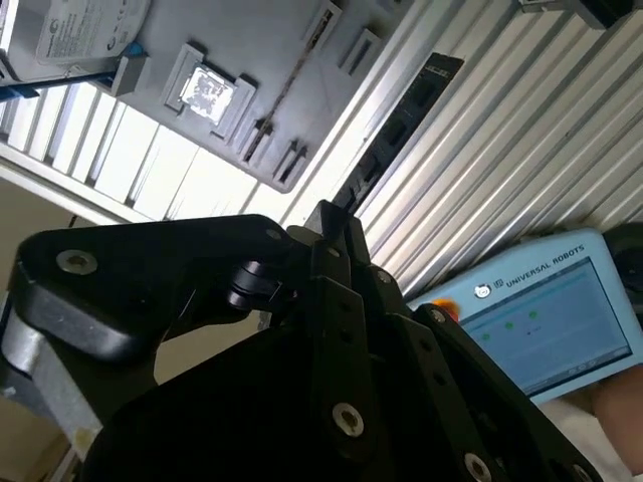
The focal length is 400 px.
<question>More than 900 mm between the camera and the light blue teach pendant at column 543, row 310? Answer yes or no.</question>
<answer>No</answer>
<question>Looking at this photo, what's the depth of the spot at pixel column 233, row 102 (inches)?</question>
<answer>Somewhere near 13.0 in.</answer>
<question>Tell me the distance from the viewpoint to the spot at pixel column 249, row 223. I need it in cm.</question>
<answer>11.1 cm or so.</answer>
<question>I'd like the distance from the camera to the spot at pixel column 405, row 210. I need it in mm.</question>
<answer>Roughly 398 mm.</answer>
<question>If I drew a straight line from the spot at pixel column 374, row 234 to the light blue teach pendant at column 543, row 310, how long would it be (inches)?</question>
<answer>Best guess: 7.8 in.</answer>
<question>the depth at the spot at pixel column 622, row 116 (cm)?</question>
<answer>The spot at pixel column 622, row 116 sits about 35.6 cm away.</answer>
